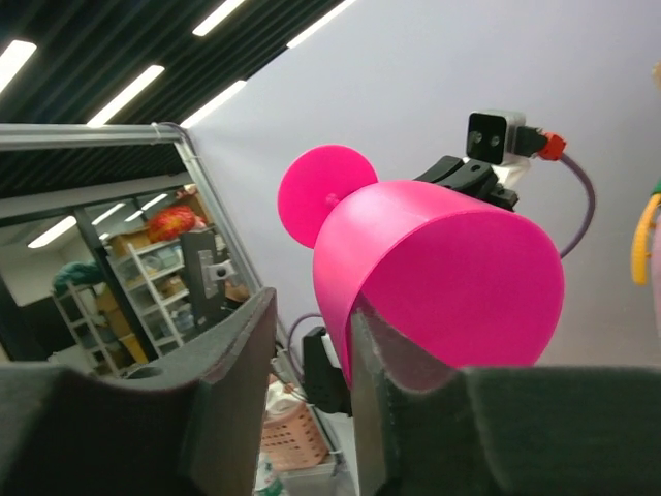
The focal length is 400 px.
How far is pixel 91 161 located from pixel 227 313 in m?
3.63

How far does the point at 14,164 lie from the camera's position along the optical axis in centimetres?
333.2

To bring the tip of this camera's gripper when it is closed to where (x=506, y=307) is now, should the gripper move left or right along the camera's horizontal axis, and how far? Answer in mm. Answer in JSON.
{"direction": "right", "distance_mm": 92}

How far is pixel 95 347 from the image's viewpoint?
14.108 feet

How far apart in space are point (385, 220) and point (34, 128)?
0.76 meters

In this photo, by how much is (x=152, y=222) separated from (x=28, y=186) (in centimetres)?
113.5

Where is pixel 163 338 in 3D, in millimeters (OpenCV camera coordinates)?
(-1774, 1008, 4333)

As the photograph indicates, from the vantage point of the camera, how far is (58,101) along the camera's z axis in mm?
2670

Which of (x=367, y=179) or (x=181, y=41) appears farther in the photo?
(x=181, y=41)

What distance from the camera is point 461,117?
719mm

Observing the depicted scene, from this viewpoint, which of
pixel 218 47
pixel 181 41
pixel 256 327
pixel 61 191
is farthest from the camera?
pixel 61 191

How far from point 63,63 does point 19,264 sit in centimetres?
269.0

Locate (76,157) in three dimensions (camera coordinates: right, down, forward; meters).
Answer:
(-2.333, -0.817, 3.706)

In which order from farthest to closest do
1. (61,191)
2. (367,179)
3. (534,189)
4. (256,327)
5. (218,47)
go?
(61,191), (218,47), (534,189), (367,179), (256,327)

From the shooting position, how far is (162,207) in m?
4.64

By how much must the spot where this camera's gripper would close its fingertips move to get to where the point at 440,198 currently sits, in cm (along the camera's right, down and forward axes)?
(5.2, -3.8, 1.2)

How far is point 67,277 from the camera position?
4.28 m

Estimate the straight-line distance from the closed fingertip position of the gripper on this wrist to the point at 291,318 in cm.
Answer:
85.4

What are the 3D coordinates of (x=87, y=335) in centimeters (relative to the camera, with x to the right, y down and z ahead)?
(-258.3, 96.7, 428.2)

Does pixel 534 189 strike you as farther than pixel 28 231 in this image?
No

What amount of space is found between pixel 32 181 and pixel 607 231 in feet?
14.73

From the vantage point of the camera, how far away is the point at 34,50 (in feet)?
6.96

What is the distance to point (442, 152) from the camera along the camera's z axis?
0.75 m

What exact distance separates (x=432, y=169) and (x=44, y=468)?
33.8 cm

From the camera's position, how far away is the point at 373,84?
760 mm

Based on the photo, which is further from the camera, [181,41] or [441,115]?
[181,41]

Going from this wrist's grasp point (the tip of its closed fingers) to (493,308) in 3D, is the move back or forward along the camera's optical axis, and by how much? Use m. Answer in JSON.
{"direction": "forward", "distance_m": 0.046}
